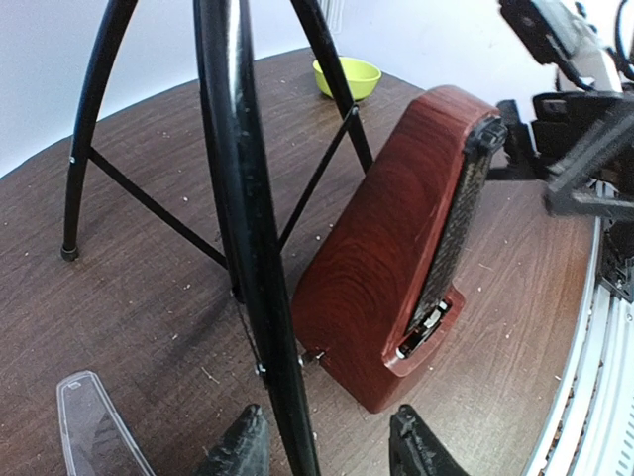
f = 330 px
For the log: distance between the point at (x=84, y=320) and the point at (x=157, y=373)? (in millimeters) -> Roughly 89 millimeters in a straight line.
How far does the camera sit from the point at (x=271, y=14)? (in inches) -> It's 23.5 inches away.
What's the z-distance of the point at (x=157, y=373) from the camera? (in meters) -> It's roughly 0.221 meters from the lens.
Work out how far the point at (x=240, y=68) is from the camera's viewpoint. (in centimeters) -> It's 7.2 centimeters away.
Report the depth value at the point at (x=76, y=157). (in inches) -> Roughly 6.4 inches.
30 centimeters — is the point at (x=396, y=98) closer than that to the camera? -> no
